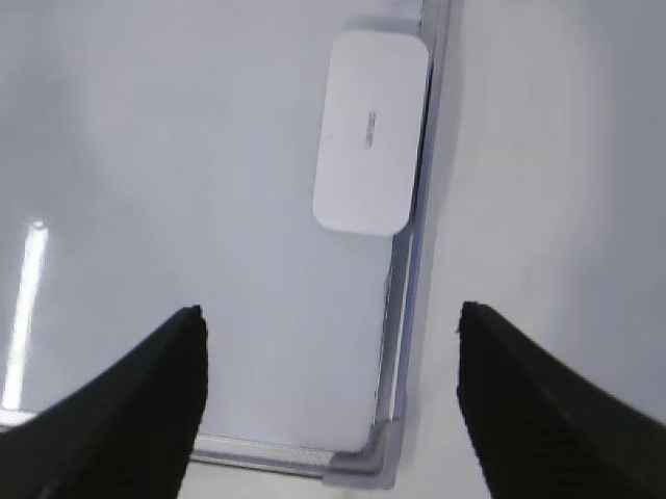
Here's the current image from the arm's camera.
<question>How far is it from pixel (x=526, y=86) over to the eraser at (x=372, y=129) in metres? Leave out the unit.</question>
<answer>0.121</answer>
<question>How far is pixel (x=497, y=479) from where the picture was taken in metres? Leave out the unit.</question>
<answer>0.100</answer>
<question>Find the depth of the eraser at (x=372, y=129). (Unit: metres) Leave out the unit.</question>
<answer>0.319</answer>
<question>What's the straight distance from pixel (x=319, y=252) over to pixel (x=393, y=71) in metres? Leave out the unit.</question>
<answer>0.128</answer>
